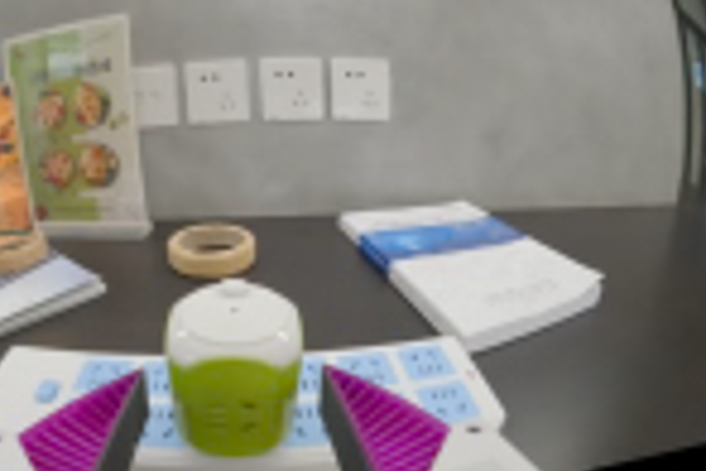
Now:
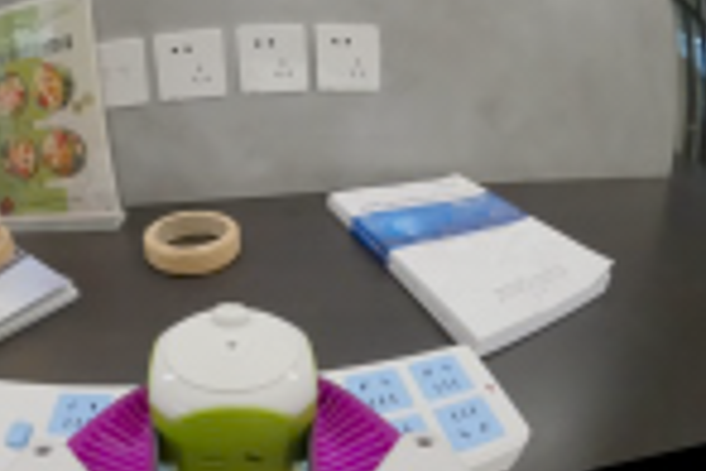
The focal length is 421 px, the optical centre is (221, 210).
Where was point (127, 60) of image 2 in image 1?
[159, 84]
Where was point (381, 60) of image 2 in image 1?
[392, 91]
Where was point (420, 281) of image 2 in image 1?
[416, 288]
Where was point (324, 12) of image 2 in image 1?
[339, 46]
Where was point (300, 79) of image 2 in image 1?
[316, 108]
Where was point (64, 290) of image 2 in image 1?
[93, 285]
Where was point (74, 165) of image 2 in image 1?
[107, 177]
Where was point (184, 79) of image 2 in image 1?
[212, 105]
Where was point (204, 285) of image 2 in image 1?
hidden
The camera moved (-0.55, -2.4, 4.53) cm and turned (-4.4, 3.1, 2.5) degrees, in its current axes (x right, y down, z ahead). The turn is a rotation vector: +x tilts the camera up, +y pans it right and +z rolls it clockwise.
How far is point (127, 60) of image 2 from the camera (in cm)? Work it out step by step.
Same point in image 1: (159, 84)
Lens distortion: too large to triangulate
Estimated depth ~ 51.0 cm
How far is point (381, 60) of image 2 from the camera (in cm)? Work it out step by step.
Same point in image 1: (392, 91)
Lens distortion: too large to triangulate
Estimated depth ~ 50.7 cm
